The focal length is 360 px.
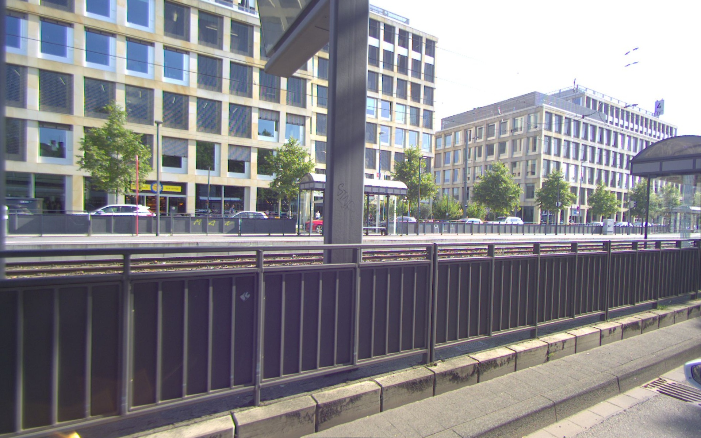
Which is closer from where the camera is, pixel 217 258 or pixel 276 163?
pixel 217 258

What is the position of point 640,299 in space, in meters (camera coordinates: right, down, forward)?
(3.93, 1.02, 4.92)

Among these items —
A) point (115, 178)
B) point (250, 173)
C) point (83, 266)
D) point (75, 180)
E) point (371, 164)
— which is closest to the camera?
point (83, 266)

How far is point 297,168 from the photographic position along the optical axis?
29.0 meters

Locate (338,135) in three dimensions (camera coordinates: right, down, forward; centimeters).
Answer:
(-11, -60, 260)

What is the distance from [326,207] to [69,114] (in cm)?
3390

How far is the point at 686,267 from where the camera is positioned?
5.75 m

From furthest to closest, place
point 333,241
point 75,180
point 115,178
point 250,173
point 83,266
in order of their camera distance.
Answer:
point 250,173 > point 75,180 > point 115,178 > point 83,266 > point 333,241

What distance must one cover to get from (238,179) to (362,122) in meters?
33.3

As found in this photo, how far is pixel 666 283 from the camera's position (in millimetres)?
5425

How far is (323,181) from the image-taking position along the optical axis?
2.57 m

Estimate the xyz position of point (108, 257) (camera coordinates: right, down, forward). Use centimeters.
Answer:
(-682, 97, 1002)

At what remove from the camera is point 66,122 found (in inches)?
1092

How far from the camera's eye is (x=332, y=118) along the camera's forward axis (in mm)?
2590

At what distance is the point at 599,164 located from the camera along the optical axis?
223 feet

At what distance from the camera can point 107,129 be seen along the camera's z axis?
76.7ft

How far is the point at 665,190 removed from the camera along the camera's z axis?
223ft

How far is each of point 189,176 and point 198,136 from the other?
3495 millimetres

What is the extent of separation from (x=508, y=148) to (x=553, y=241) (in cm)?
4500

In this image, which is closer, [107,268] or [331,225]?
[331,225]

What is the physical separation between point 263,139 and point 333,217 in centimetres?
3458

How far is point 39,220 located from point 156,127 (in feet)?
64.2

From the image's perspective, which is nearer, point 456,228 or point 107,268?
point 107,268
